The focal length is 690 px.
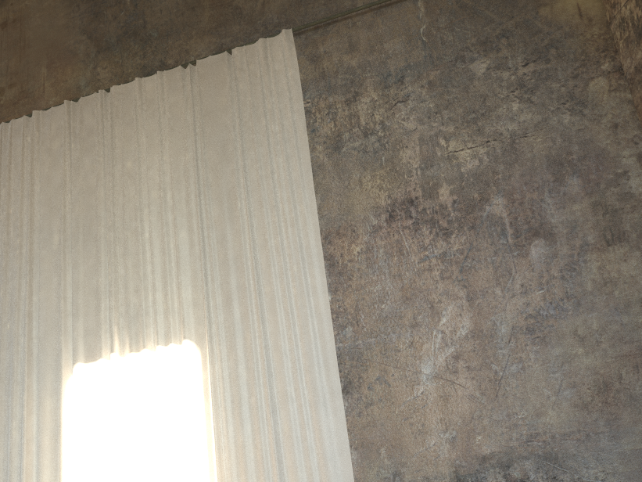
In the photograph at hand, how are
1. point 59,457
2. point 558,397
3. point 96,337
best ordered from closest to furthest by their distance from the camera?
point 558,397
point 59,457
point 96,337

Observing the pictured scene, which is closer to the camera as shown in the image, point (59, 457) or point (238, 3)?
point (59, 457)

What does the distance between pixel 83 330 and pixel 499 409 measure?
5519 millimetres

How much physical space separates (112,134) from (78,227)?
1.48 m

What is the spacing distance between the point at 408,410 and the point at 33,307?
217 inches

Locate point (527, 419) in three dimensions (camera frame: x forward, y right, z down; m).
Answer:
(7.25, 2.25, 1.93)

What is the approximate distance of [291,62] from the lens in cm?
994

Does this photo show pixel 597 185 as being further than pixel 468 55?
No

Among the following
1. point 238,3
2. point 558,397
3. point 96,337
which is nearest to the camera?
point 558,397

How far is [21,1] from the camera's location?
489 inches

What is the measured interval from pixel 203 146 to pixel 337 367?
378 centimetres

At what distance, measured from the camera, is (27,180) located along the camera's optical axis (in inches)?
417

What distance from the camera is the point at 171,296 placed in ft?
29.6

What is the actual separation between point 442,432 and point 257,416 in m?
2.18

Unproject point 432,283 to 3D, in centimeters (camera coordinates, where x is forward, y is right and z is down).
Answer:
(821, 133, 51)

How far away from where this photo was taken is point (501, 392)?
7454 mm

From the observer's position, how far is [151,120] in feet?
33.8

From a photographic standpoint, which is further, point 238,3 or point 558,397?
point 238,3

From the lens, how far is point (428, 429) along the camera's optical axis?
752 cm

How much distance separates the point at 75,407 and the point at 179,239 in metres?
2.58

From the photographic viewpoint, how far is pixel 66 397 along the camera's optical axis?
29.2 ft

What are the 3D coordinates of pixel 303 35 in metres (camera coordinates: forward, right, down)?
(10.30, -0.25, -2.87)

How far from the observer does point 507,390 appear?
744cm
